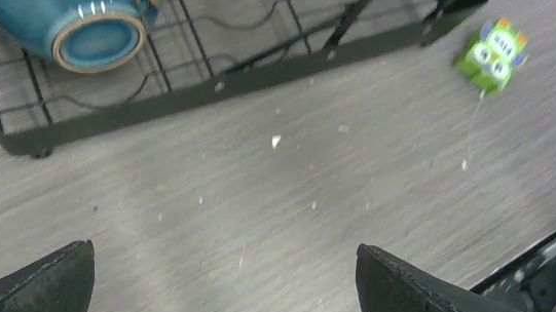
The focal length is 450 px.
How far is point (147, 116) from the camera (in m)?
0.322
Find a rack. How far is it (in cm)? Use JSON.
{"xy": [278, 15], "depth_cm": 39.8}
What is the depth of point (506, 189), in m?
0.417
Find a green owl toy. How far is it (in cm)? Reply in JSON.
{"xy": [495, 56], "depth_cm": 42.3}
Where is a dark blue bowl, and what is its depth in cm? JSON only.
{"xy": [78, 15], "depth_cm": 25.1}
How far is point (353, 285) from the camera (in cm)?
36.4
